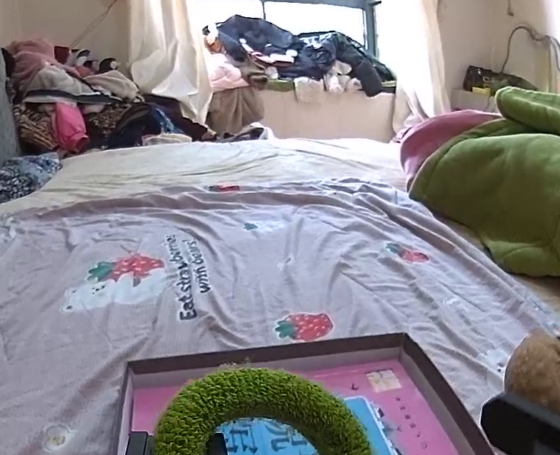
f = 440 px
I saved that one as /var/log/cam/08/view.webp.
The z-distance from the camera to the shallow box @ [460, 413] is 34.6 centimetres.
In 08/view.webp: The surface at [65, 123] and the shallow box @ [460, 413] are 178.1 centimetres apart.
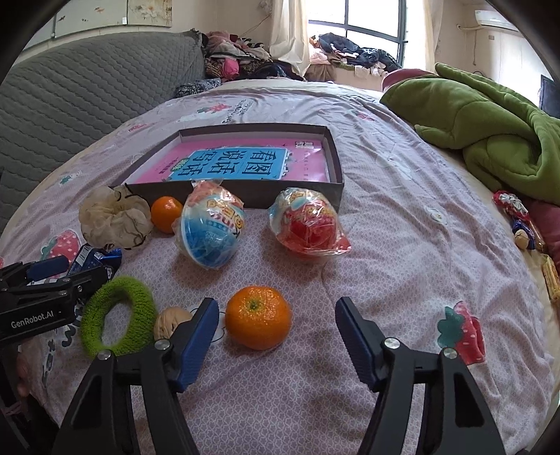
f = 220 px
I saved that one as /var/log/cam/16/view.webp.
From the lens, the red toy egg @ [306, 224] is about 14.0 centimetres away.
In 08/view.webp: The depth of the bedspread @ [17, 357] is 42.6 centimetres.
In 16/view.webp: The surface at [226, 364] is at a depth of 11.9 centimetres.
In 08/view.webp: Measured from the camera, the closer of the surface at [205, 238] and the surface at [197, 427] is the surface at [197, 427].
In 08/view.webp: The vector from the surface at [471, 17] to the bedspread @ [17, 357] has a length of 352.4 centimetres.
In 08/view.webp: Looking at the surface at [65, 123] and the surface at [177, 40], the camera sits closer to the surface at [65, 123].
